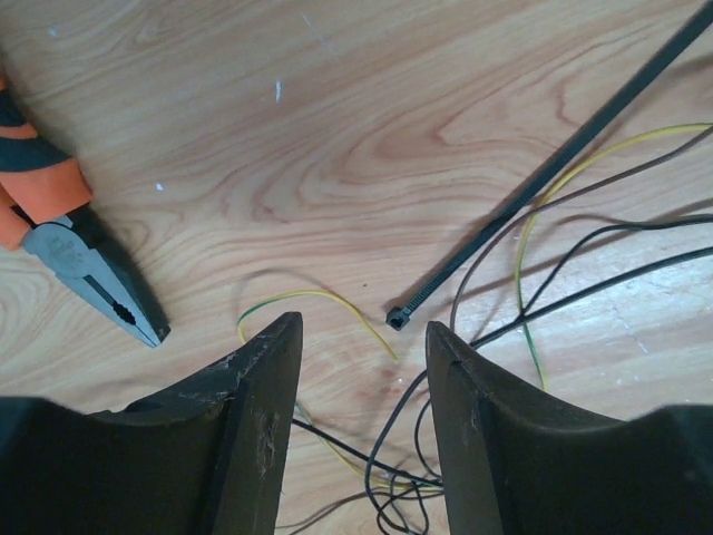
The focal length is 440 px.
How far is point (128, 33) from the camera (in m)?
0.148
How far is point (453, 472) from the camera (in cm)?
9.6
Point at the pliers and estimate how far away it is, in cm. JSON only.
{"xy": [48, 220], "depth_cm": 16.6}
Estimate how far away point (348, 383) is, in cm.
21.1
